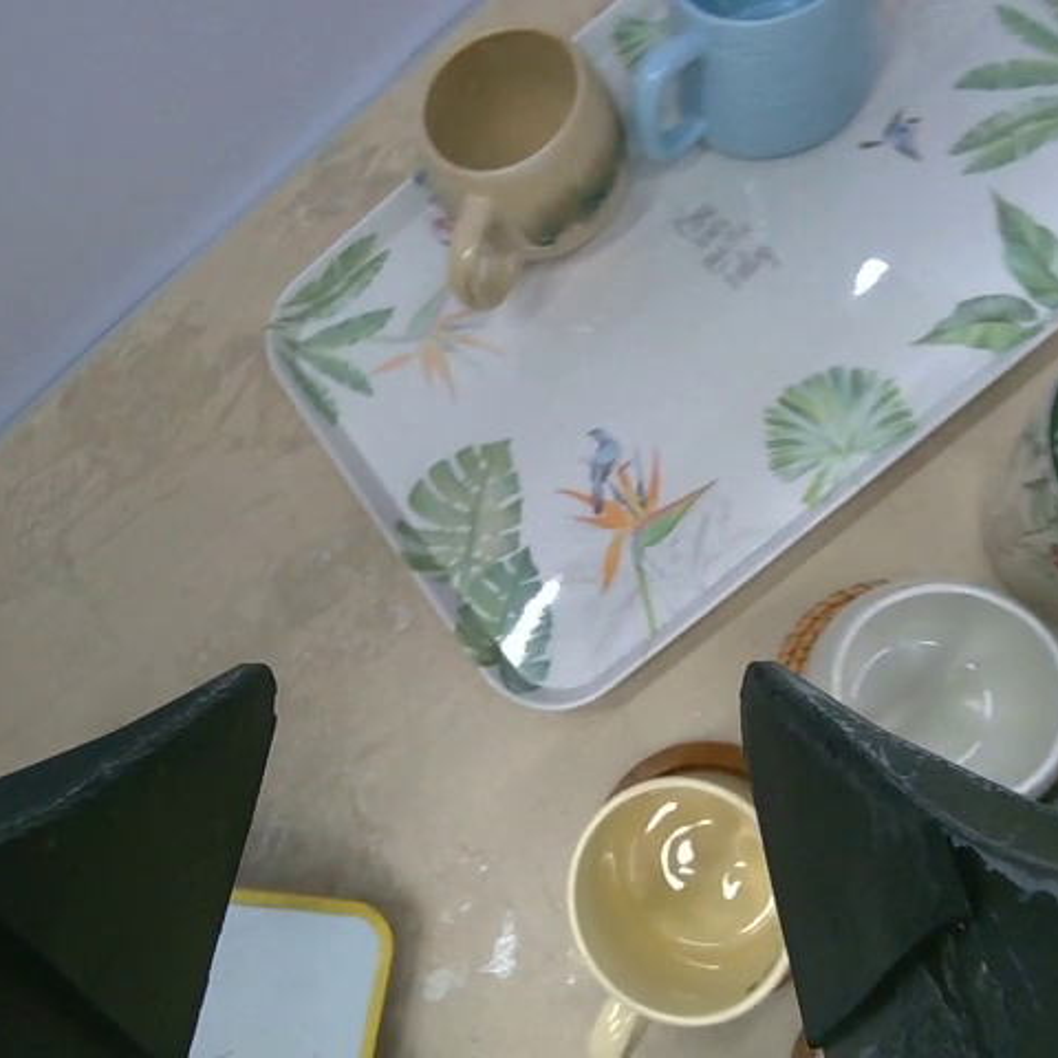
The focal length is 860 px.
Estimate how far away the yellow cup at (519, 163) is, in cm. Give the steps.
Physical size ≈ 9.5 cm
Edges: (430, 184), (621, 141)
Apparent size = √((621 − 430)² + (184 − 141)²) = 196 px
Depth = focal length × physical size / apparent size = 860 × 9.5 / 196 = 41.7 cm
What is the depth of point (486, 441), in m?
0.463
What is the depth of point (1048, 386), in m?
0.398
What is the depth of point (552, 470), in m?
0.449
